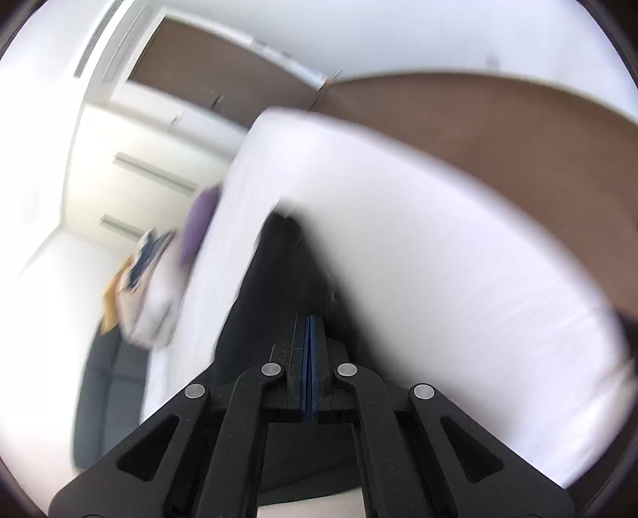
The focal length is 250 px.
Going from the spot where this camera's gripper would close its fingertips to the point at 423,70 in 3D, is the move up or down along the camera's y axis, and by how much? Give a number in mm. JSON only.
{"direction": "up", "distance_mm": 1367}

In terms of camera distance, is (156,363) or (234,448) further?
(156,363)

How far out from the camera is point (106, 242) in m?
1.99

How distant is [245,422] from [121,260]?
10.013 feet

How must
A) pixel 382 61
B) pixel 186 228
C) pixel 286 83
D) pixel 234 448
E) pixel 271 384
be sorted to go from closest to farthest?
1. pixel 234 448
2. pixel 271 384
3. pixel 186 228
4. pixel 382 61
5. pixel 286 83

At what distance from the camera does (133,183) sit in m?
1.84

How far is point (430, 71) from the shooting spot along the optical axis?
121.6cm

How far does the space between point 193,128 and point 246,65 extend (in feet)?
3.16

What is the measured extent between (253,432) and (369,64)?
2.37 m

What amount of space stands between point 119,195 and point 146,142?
603 millimetres

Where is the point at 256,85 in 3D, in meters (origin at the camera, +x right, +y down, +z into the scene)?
(-0.713, -2.013, 2.334)

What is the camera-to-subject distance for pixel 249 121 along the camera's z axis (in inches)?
100.38

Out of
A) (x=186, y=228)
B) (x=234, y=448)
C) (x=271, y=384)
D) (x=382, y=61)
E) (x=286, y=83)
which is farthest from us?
(x=286, y=83)

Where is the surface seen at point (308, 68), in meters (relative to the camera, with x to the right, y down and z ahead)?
(-0.105, -2.288, 2.355)

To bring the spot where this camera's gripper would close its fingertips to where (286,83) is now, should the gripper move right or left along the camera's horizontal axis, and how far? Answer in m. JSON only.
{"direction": "left", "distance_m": 0.380}

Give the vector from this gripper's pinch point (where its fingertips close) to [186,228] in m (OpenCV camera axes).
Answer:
(-0.533, -0.154, 0.778)

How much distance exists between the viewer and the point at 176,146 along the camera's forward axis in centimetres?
187.1

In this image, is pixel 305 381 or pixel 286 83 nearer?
pixel 305 381

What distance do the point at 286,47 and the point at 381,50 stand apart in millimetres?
1301

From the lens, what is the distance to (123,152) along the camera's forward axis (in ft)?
5.39

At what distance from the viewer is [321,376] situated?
0.246 ft

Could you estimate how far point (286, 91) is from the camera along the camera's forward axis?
2494mm

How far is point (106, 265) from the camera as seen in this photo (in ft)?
6.87

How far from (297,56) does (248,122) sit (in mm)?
996

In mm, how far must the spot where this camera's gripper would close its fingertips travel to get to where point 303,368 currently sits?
49

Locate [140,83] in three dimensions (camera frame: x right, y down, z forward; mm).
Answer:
(-2003, -1969, 1726)

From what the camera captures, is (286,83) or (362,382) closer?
(362,382)
